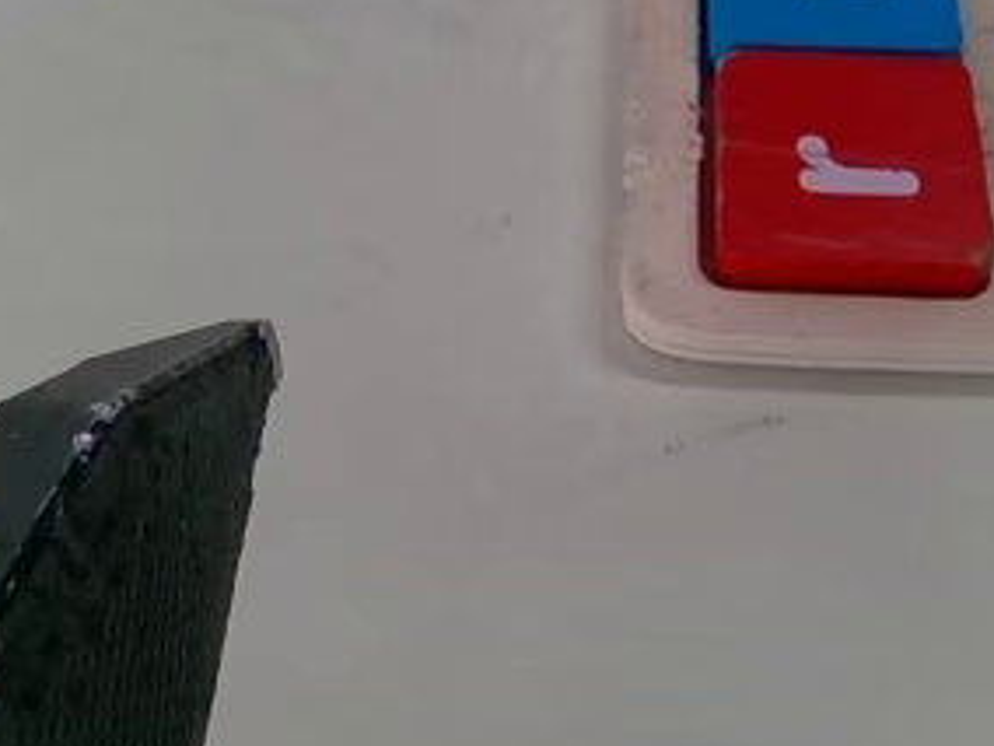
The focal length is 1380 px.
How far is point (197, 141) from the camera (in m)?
0.164
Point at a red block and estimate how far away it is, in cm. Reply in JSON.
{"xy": [845, 166], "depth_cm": 15.5}
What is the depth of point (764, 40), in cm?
16.5
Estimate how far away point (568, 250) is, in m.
0.157
